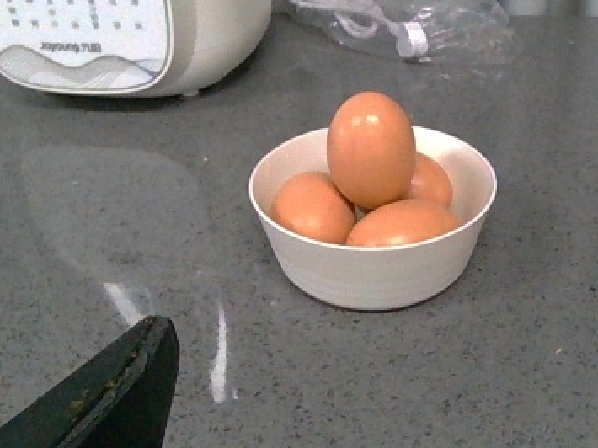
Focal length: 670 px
**Question:** is a 7 cm opening between the fingers too small for the top egg?
**Answer:** No.

**Question:** In this photo, would you say the top egg is down or up from the white bowl at <371, 278>?
**Answer:** Up.

